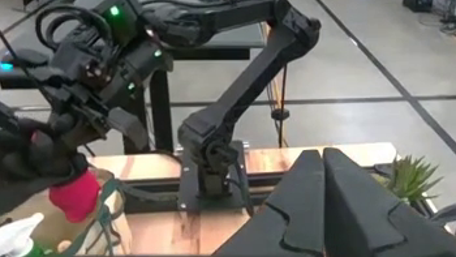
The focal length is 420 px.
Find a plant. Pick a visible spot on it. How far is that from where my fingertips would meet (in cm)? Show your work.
Where the fingertips would meet: at (321, 166), depth ≈ 10.9 cm
Plant: at (412, 179), depth ≈ 69.2 cm
Ahead = object depth - fingertip depth = 69.2 - 10.9 = 58.3 cm
Right of the fingertips ≈ 20.6 cm
Down from the fingertips ≈ 12.0 cm
Straight-line distance = √(ahead² + right² + down²) = √(58.3² + 20.6² + 12.0²) = 63.0 cm
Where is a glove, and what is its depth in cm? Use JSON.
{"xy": [21, 158], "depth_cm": 47.9}
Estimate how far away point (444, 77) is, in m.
3.549
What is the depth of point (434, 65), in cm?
378.4
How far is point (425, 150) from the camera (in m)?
2.538
